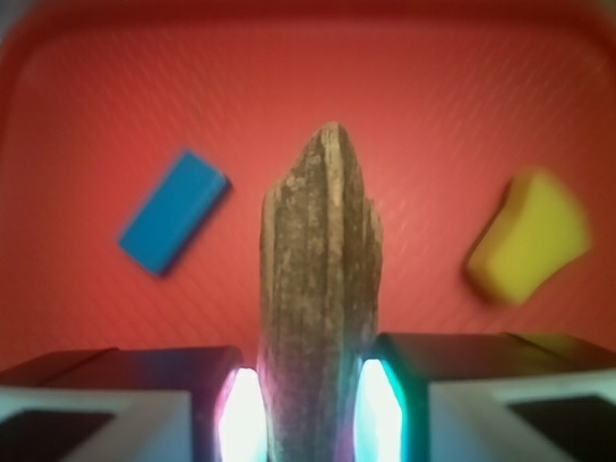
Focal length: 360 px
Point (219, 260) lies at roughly 7.6 inches from the camera.
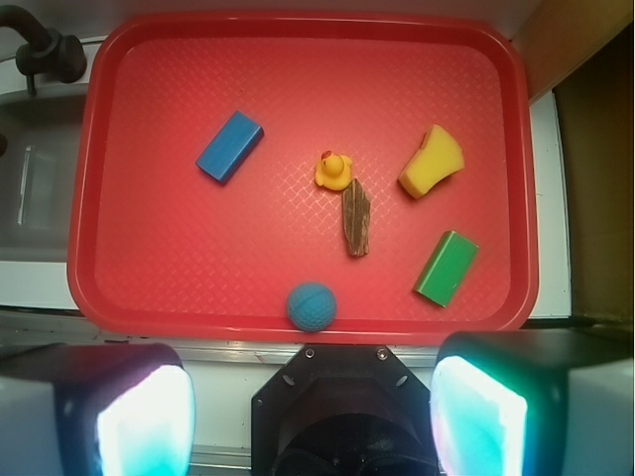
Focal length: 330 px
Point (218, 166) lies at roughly 11.1 inches from the camera.
